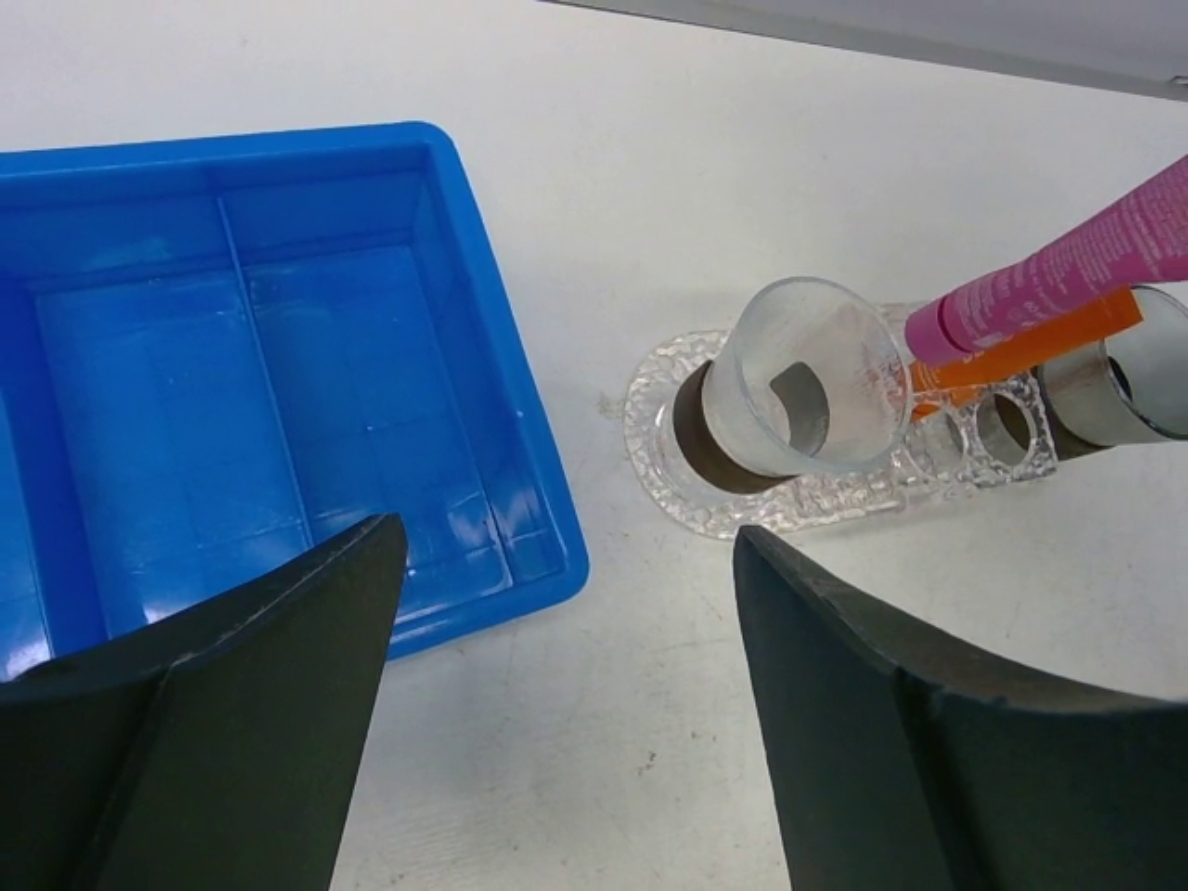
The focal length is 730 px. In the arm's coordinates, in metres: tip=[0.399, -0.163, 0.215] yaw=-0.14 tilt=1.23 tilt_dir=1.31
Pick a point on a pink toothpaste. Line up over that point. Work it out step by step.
Pink toothpaste: at (1136, 242)
Spot straight below the gripper: (469, 600)
Offset right in the picture ≈ 0.193 m
Offset up in the picture ≈ 0.113 m
Picture right, in the arm's axes = (cos(yaw), sin(yaw)) = (cos(-0.14), sin(-0.14)) = (0.990, -0.140)
Picture up, in the arm's axes = (-sin(yaw), cos(yaw)) = (0.140, 0.990)
Move = offset right × picture right + offset up × picture up = 0.193 × (0.990, -0.140) + 0.113 × (0.140, 0.990) = (0.207, 0.085) m
Goal = tip + move = (0.399, -0.163) + (0.207, 0.085) = (0.606, -0.078) m
Distance to move = √(0.207² + 0.085²) = 0.224 m
Lined up before the move (within 0.02 m)? 0.224 ≥ 0.02, so no
